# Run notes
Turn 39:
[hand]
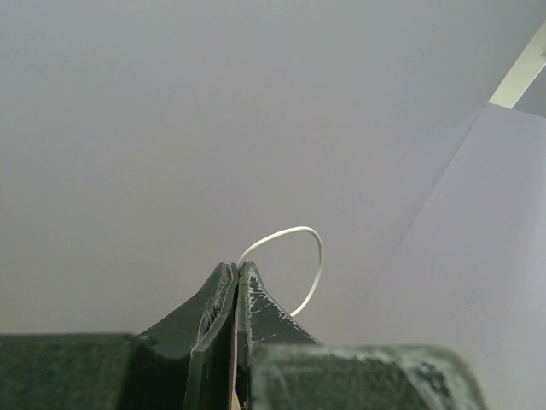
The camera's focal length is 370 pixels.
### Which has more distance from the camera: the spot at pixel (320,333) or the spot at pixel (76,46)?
The spot at pixel (320,333).

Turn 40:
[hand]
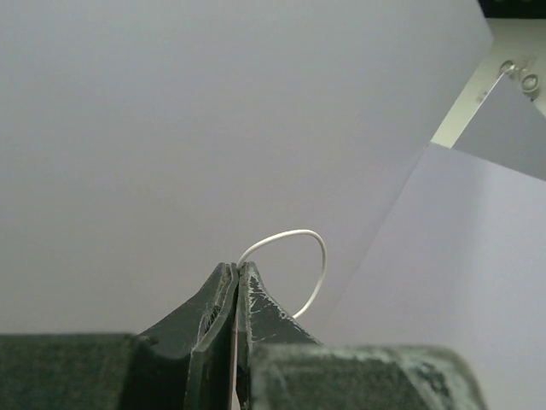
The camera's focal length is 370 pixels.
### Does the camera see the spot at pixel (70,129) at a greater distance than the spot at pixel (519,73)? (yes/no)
No.

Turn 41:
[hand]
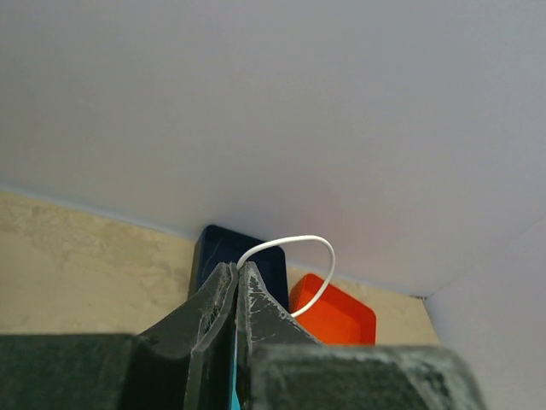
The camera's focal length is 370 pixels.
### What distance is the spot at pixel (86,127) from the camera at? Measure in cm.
Around 57.8cm.

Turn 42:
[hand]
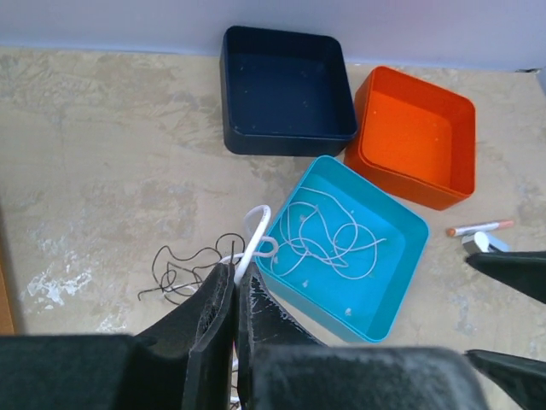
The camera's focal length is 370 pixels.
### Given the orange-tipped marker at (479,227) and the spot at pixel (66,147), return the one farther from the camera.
The orange-tipped marker at (479,227).

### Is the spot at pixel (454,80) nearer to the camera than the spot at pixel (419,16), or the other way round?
The spot at pixel (419,16).

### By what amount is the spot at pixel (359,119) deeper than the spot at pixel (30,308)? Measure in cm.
Around 16.7cm.

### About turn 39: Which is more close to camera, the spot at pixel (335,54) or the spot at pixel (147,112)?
The spot at pixel (147,112).

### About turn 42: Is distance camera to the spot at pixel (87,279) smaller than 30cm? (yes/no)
No.

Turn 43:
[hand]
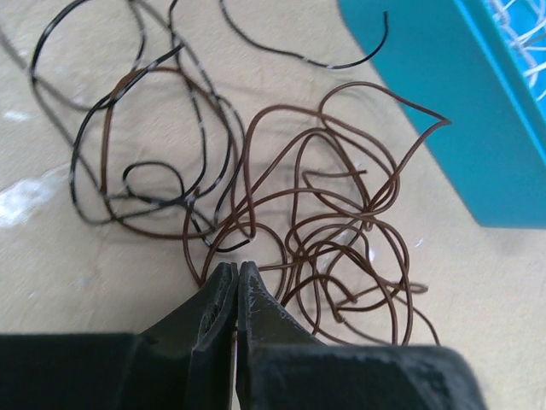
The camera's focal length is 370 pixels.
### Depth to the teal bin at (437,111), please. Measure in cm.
Around 19.3cm.

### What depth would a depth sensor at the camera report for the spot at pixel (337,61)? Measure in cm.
Around 18.5cm.

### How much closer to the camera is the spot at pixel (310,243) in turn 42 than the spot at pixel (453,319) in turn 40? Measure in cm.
31.2cm.

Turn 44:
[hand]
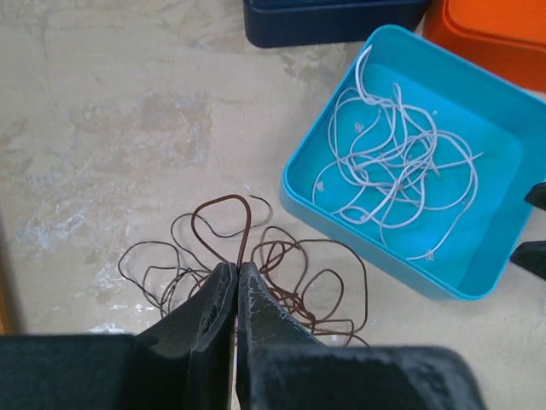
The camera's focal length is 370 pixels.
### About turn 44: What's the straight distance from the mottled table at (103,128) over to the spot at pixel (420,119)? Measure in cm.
Around 31.7cm.

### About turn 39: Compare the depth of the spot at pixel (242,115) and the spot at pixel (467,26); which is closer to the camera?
The spot at pixel (242,115).

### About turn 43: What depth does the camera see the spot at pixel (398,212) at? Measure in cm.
Around 20.4cm.

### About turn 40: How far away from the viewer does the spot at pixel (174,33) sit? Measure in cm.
Around 51.9cm.

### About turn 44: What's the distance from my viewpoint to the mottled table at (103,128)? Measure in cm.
Around 36.3cm.

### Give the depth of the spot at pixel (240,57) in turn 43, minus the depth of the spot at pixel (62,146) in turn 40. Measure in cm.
-34.3cm.

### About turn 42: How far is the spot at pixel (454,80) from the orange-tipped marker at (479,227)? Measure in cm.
Around 29.9cm.

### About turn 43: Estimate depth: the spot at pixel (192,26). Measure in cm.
Around 14.9cm.

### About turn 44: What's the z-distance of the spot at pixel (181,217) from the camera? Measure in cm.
Around 34.4cm.

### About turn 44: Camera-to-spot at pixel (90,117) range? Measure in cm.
Around 36.6cm.

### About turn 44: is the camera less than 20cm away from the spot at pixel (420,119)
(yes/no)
No.

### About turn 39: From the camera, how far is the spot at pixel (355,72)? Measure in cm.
Around 66.1cm.

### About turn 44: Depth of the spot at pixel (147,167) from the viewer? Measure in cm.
Around 35.4cm.

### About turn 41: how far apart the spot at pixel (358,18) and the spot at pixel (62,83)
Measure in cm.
Around 43.3cm.

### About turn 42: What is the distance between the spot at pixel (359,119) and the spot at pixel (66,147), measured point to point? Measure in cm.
Around 41.5cm.

